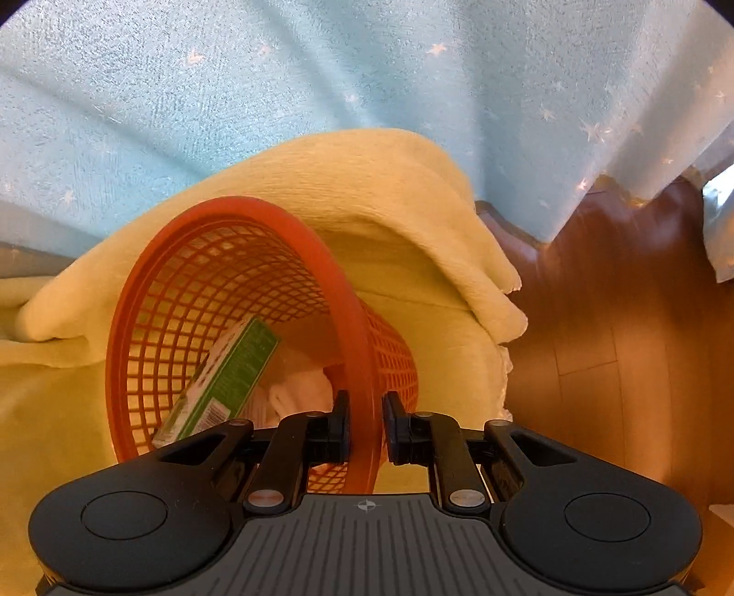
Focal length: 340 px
Which of the two, the surface at (83, 302) or the surface at (183, 171), is further from the camera? Answer in JSON. Answer: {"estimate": "surface at (183, 171)"}
Which of the two, the surface at (103, 254) or the surface at (113, 333), is further from the camera? Answer in JSON. Answer: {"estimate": "surface at (103, 254)"}
Which of the two, the surface at (360, 245) or the surface at (337, 133), is further from the camera? Answer in JSON. Answer: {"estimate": "surface at (360, 245)"}
What's the camera depth reading for the surface at (488, 238), in inches? A rough figure will do. Answer in JSON. Answer: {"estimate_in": 12}
Report the point-to-point distance between the surface at (337, 133) and the surface at (113, 333). In inches, please. A rough figure will do. Answer in JSON. Answer: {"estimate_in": 7}
